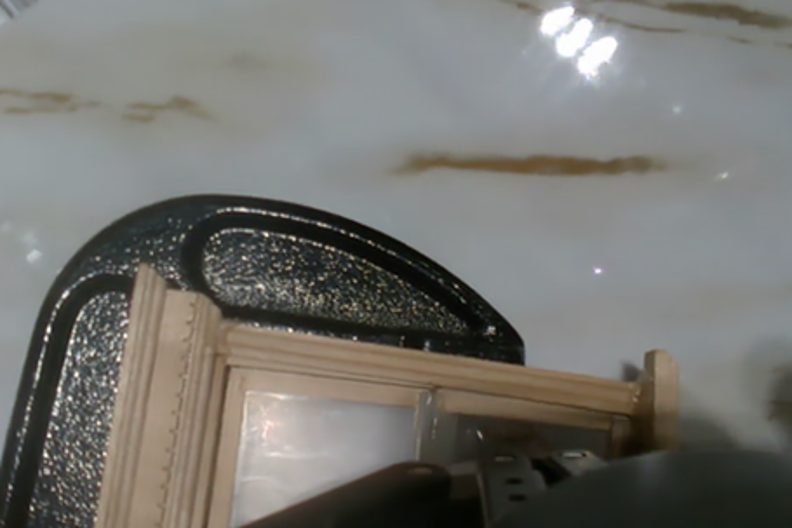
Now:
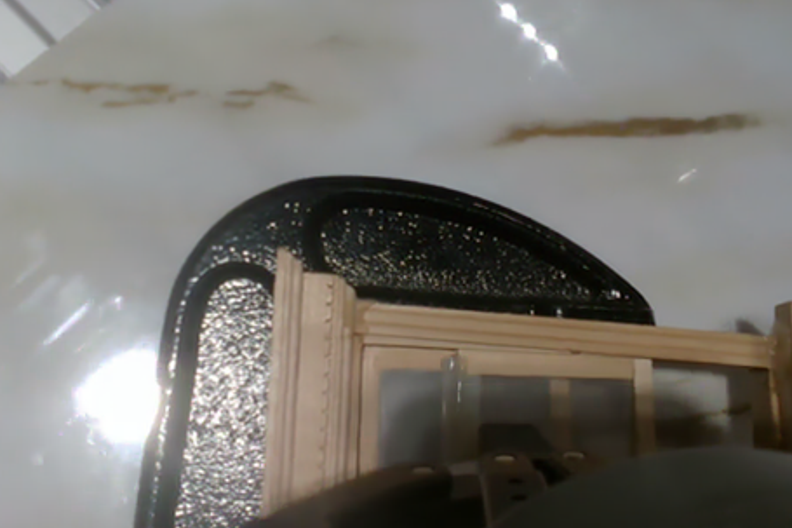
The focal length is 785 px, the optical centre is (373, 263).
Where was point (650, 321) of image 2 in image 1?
[519, 359]
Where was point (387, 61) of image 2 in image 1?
[292, 85]
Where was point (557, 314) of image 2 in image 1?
[425, 347]
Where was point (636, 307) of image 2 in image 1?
[508, 344]
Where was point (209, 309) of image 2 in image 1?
[80, 320]
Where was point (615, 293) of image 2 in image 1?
[491, 329]
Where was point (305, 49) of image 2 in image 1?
[211, 68]
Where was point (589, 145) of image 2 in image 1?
[489, 180]
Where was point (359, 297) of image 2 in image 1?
[224, 317]
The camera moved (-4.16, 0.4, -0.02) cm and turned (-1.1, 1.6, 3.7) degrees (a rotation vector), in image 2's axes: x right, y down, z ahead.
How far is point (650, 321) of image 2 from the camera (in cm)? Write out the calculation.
Match in image 1: (519, 359)
Lens distortion: small
Without the rotation = (519, 359) rotated by (1.1, -1.6, -3.7) degrees = (502, 334)
Disparity in x = 502 − 650 = -148 px
Pixels from centre = 502 − 373 = 129 px
Depth = (focal length × move right − pixels from centre × move ahead) ÷ disparity = (785 × (-4.16) − 129 × (-0.02)) ÷ (-148) = (-3265.6 − (-2.58)) ÷ (-148) = -3263.02 ÷ (-148) = 22.0 cm
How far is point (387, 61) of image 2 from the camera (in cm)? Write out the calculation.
Match in image 1: (292, 85)
Lens distortion: small
Without the rotation = (292, 85) rotated by (1.1, -1.6, -3.7) degrees = (257, 75)
Disparity in x = 257 − 387 = -130 px
Pixels from centre = 257 − 373 = -116 px
Depth = (focal length × move right − pixels from centre × move ahead) ÷ disparity = (785 × (-4.16) − (-116) × (-0.02)) ÷ (-130) = (-3265.6 − 2.32) ÷ (-130) = -3267.92 ÷ (-130) = 25.1 cm
